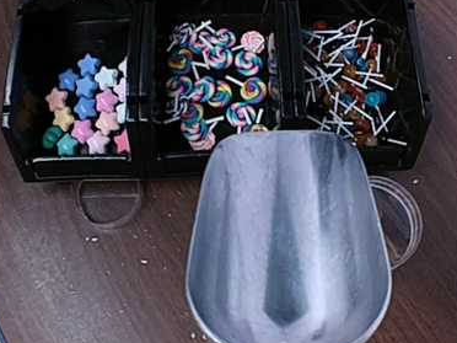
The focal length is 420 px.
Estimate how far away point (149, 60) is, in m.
0.32
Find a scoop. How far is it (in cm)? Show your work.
Position in the image: (288, 277)
Opposite edges: (187, 288), (390, 288)
Span in pixels = 390 - 187 = 203 px
Physical span ≈ 5.7 cm
Depth = focal length * physical span / span in pixels = 420 * 5.7 / 203 = 11.8 cm
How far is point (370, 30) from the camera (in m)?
0.43
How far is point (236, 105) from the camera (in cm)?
38.7
